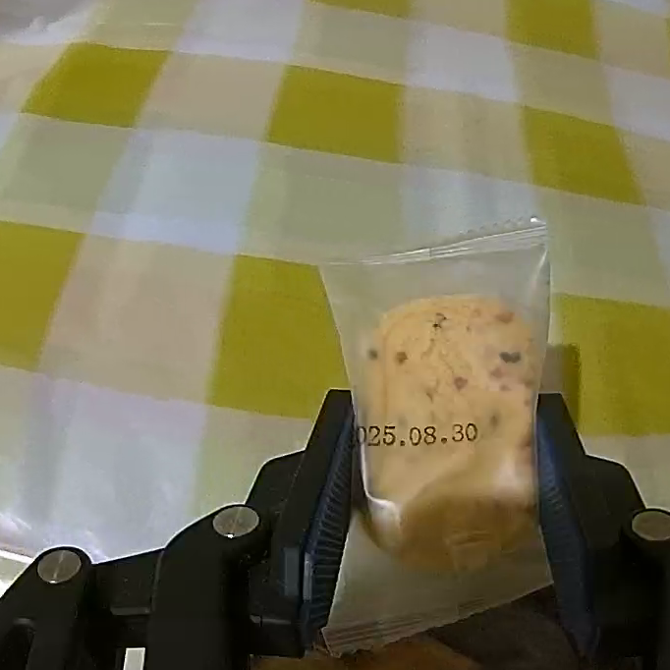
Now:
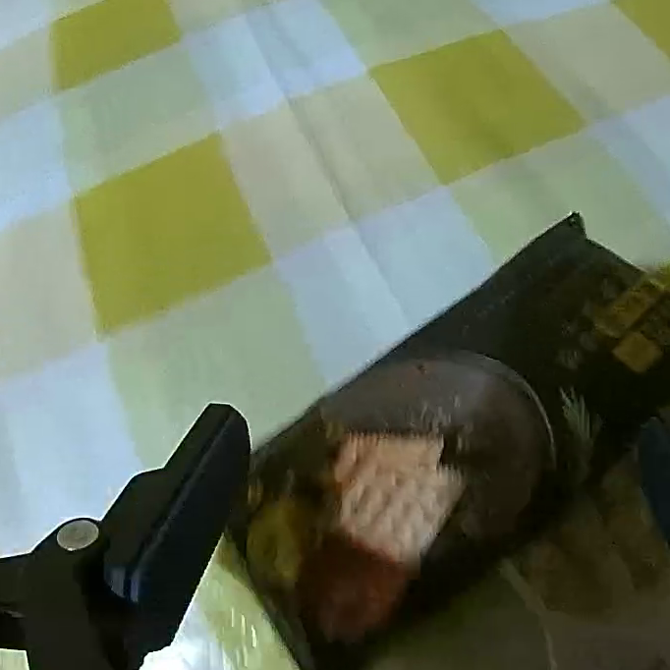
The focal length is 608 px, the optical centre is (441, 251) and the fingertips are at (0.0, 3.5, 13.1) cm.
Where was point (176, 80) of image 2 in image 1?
[379, 202]
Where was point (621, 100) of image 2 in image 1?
out of view
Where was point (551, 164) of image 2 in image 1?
[664, 458]
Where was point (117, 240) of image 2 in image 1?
[262, 323]
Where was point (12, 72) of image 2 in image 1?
[230, 87]
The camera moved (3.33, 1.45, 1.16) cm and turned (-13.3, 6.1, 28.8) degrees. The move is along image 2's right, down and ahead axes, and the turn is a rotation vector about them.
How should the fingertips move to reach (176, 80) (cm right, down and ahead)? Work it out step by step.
Match in image 1: (379, 202)
Lens distortion: too large to triangulate
Estimated depth ≈ 20.1 cm
Right of the camera ≈ -9.7 cm
Down from the camera ≈ -6.3 cm
From the fingertips = (right, down, depth) - fingertips = (-9.7, -6.3, 20.1) - (0.0, 3.5, 13.1) = (-9.7, -9.8, 7.0) cm
Between the fingers? no
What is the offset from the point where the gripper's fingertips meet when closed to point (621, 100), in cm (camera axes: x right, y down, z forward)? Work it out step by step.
Match in image 1: out of view, so can't triangulate
Estimated depth ≈ 20.6 cm
Right of the camera ≈ 6.4 cm
Down from the camera ≈ -5.4 cm
From the fingertips = (right, down, depth) - fingertips = (6.4, -5.4, 20.6) - (0.0, 3.5, 13.1) = (6.4, -8.9, 7.5) cm
Between the fingers? no
